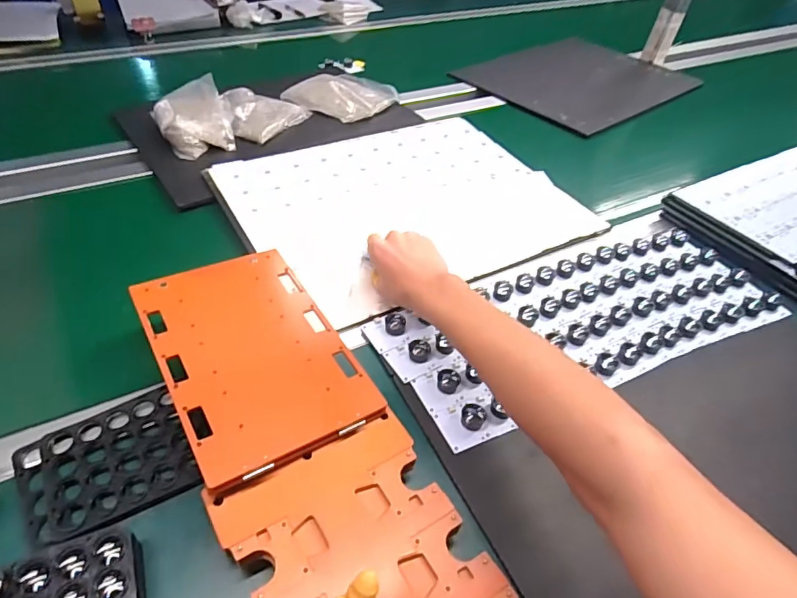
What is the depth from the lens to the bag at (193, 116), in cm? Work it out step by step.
Edge pixels: (192, 80), (230, 151)
Physical span across the view: about 13.4 cm
Span in pixels = sqrt((230 - 192)^2 + (151 - 80)^2) = 81 px
Focal length: about 490 px
Depth = focal length * physical span / span in pixels = 490 * 13.4 / 81 = 81.1 cm
